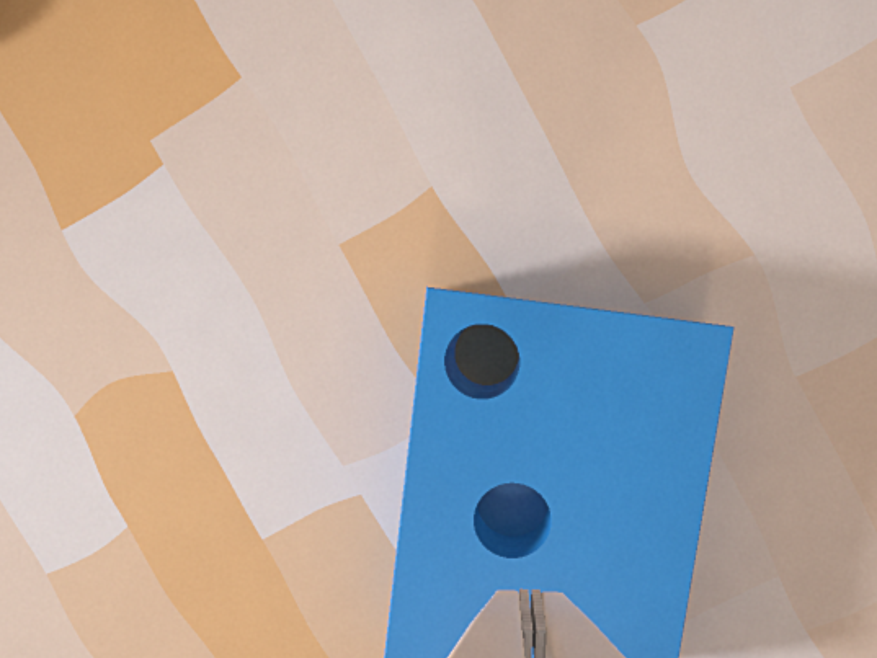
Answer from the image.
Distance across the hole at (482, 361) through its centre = 0.9 inches
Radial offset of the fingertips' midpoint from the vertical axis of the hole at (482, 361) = 1.9 inches
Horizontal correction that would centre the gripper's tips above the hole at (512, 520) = 0.2 inches
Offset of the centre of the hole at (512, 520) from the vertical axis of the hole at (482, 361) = 2.0 inches
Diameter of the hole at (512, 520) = 0.9 inches
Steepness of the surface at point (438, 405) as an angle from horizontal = 0 deg
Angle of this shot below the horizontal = 83 deg
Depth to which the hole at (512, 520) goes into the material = 0.8 inches
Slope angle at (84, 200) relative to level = 0 deg
